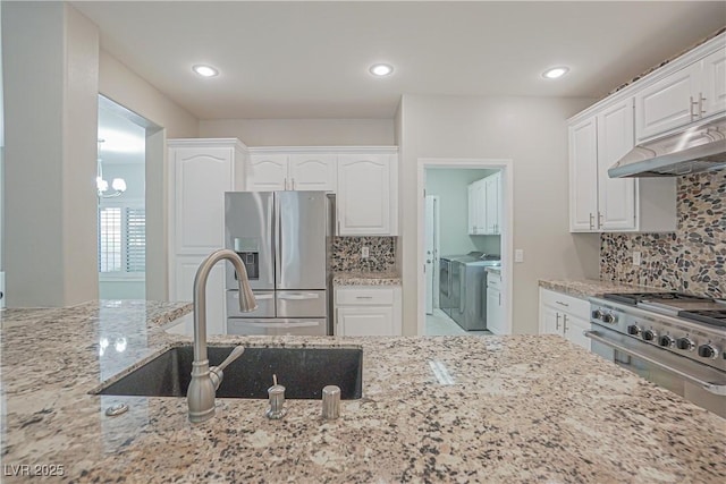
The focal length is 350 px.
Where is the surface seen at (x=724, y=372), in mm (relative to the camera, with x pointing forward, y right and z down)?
(1602, 1676, 605)

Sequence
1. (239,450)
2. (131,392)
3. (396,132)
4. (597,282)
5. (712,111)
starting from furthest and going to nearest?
(396,132) → (597,282) → (712,111) → (131,392) → (239,450)

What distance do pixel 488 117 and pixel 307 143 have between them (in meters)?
1.90

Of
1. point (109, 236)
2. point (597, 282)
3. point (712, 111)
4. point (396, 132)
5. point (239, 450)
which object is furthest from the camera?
point (109, 236)

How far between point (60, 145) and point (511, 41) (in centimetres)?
277

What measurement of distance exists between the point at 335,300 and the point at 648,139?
2.64m

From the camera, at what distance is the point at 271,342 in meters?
1.28

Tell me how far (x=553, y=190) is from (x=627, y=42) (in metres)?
1.24

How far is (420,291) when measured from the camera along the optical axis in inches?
124

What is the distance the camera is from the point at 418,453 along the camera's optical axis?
612 mm

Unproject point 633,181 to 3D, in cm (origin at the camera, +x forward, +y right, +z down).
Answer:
(247, 194, -43)

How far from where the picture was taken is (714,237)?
2223 millimetres

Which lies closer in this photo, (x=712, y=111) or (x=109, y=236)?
(x=712, y=111)

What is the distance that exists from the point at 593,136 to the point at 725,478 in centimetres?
290

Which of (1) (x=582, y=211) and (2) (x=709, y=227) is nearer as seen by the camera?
(2) (x=709, y=227)

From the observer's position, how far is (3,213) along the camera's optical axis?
1866mm

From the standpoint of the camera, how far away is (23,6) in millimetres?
1866

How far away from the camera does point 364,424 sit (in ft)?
2.31

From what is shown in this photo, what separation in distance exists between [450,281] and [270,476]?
16.7ft

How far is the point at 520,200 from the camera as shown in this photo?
3188 mm

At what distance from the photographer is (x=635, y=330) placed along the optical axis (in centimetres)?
206

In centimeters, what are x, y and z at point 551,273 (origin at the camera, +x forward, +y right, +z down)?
(318, 174, 29)

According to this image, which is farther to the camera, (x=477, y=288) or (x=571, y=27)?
(x=477, y=288)
